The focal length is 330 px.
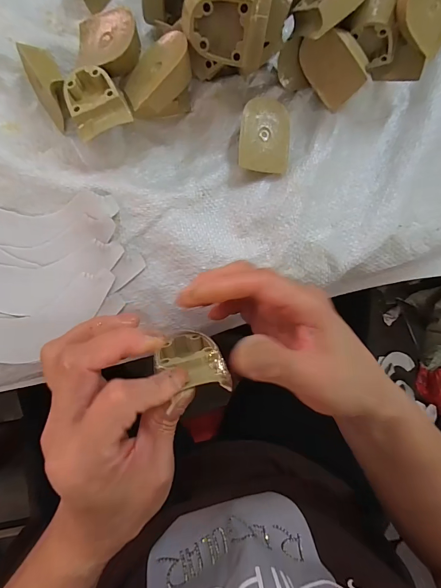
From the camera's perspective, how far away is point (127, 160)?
27.2cm

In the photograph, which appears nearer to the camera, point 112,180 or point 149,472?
point 149,472

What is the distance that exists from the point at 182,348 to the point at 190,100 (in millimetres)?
210

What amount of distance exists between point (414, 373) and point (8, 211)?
1.112 metres

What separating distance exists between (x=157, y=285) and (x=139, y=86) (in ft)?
0.494

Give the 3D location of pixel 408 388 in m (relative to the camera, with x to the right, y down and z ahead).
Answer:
(0.569, 0.285, 1.010)

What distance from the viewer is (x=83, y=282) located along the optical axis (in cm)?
25.1

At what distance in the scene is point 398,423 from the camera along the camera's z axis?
0.204m

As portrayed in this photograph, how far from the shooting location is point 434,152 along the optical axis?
0.950 feet

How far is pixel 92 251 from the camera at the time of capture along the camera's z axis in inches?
9.90

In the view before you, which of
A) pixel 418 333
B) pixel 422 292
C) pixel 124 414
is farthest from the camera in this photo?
pixel 418 333

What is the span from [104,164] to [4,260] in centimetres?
10.6

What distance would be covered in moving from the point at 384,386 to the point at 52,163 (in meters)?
0.278

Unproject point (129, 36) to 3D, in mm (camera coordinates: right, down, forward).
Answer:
(-64, -180, 234)

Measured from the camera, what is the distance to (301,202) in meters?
0.271

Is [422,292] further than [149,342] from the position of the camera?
Yes

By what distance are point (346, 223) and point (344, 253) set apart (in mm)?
26

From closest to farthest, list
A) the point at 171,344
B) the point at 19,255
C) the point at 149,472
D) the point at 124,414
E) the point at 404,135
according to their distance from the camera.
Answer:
the point at 124,414
the point at 149,472
the point at 171,344
the point at 19,255
the point at 404,135

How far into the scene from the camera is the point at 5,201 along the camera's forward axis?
25.4cm

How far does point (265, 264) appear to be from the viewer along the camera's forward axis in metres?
0.272

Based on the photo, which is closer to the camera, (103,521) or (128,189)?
(103,521)

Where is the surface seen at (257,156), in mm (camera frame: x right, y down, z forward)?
(30, -111, 270)

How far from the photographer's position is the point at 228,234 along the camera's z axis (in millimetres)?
271
